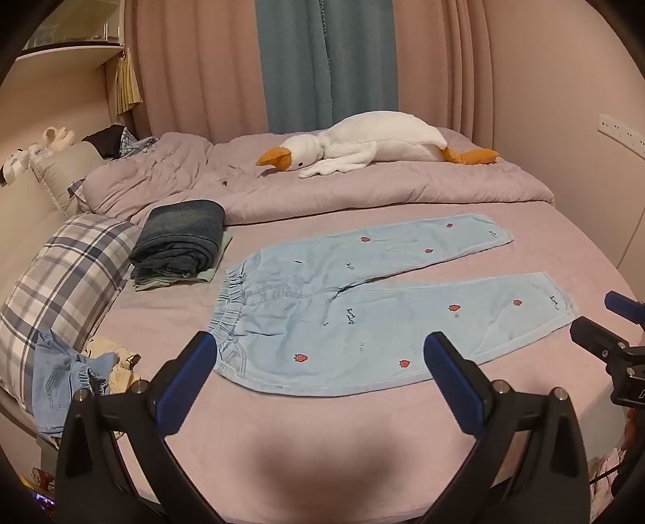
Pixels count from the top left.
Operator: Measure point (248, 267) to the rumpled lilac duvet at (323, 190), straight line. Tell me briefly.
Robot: About 29.7cm apart.
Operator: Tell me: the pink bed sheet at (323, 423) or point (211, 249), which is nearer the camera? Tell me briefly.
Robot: Looks like the pink bed sheet at (323, 423).
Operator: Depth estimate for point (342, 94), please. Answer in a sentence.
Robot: It's about 113.1cm away.
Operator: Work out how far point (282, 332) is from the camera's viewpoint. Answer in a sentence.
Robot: I'd say 38.3cm.
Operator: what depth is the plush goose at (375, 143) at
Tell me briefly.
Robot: Somewhere near 74.6cm.
